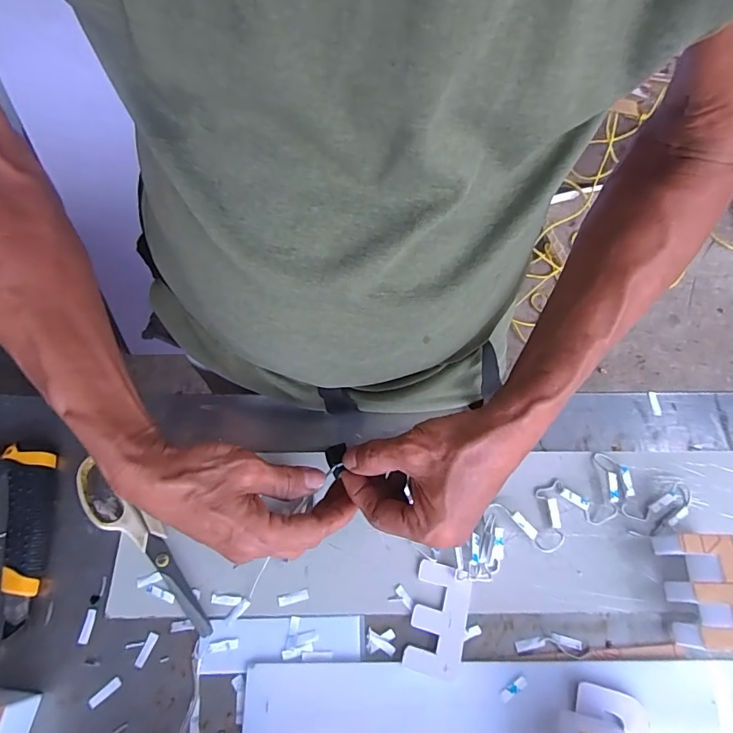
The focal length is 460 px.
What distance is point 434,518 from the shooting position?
0.933ft

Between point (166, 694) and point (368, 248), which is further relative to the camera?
point (166, 694)

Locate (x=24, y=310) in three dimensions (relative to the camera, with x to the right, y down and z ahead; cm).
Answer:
(-20.5, -3.4, 27.7)

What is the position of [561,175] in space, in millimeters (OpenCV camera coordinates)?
(107, -105, 253)

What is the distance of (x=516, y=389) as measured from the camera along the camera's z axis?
29.7cm

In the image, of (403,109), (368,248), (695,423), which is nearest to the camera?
(403,109)

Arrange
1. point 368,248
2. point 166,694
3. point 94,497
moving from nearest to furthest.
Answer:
point 368,248 → point 166,694 → point 94,497

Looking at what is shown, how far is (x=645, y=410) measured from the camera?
0.471 metres

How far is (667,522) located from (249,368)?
15.63 inches

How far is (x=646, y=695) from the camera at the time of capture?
0.360 metres

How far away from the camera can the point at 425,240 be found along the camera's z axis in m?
0.261

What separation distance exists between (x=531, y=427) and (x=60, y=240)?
1.088 ft

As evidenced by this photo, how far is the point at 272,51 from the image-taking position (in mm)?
180

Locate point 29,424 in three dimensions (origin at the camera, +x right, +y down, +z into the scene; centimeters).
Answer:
(-33.2, 5.7, 45.4)

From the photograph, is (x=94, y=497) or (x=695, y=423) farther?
(x=695, y=423)

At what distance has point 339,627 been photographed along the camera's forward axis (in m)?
0.388

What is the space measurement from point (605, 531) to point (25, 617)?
0.504 metres

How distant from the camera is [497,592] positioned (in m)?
0.398

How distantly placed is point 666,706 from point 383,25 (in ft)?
1.602

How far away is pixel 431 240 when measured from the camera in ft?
0.861

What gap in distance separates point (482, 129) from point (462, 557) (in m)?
0.327

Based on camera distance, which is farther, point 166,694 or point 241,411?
point 241,411

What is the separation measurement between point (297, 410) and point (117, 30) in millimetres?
340
